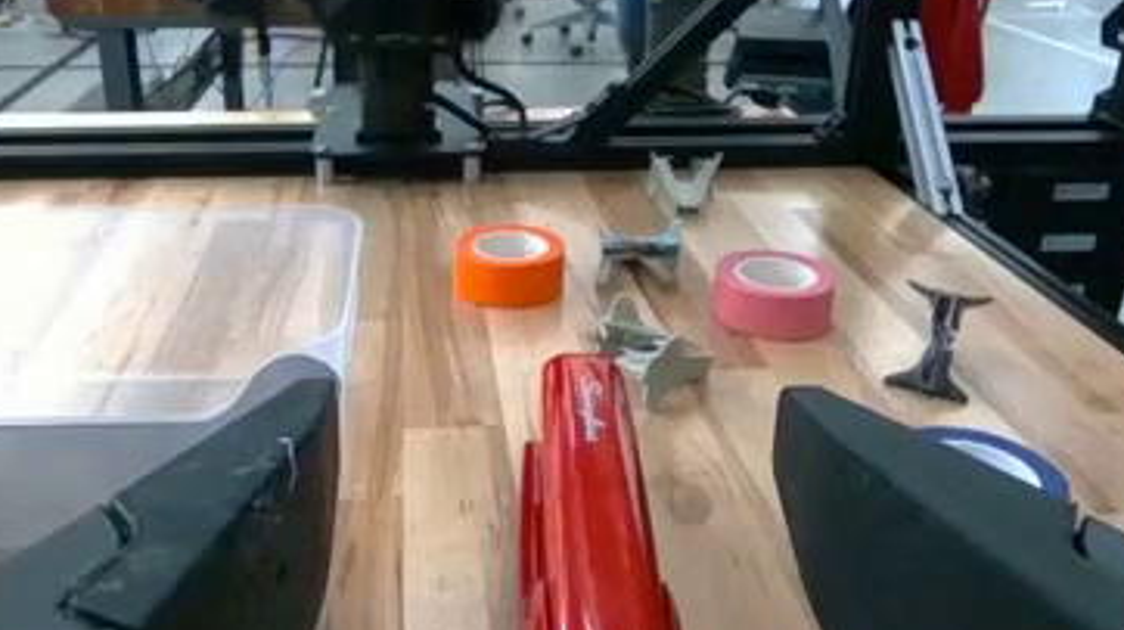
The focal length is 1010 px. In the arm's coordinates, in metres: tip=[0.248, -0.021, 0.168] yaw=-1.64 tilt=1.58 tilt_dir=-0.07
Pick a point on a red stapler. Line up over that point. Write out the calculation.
Red stapler: pixel (600, 591)
Where the gripper would land: below the picture
Gap right in the picture ≈ 0.022 m
Gap up in the picture ≈ 0.123 m
Picture right, in the arm's axes = (cos(yaw), sin(yaw)) = (cos(-1.64), sin(-1.64)) = (-0.069, -0.998)
Picture up, in the arm's axes = (-sin(yaw), cos(yaw)) = (0.998, -0.069)
Move = gap right × picture right + gap up × picture up = 0.022 × (-0.069, -0.998) + 0.123 × (0.998, -0.069) = (0.121, -0.030) m
Target = tip + move = (0.248, -0.021) + (0.121, -0.030) = (0.369, -0.051) m
Distance to move = √(0.121² + (-0.030)²) = 0.125 m
Lined up already (within 0.02 m)? 0.125 ≥ 0.02, so no
